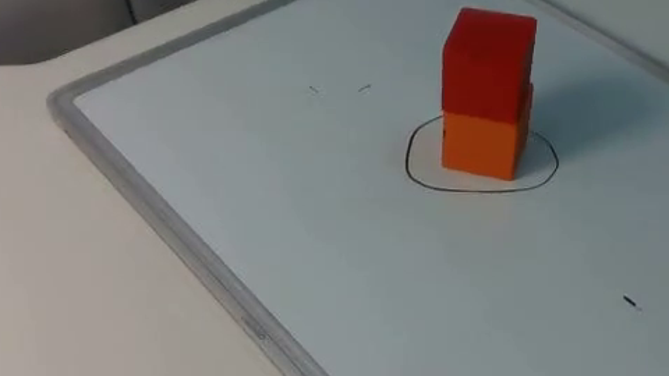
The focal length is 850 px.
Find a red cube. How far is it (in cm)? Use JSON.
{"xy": [488, 64], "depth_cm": 52.6}
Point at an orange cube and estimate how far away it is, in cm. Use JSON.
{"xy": [485, 144], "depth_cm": 57.0}
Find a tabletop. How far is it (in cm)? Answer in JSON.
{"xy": [82, 346], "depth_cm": 50.7}
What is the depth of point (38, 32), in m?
0.772
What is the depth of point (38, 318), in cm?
52.2
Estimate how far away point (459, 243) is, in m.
0.550
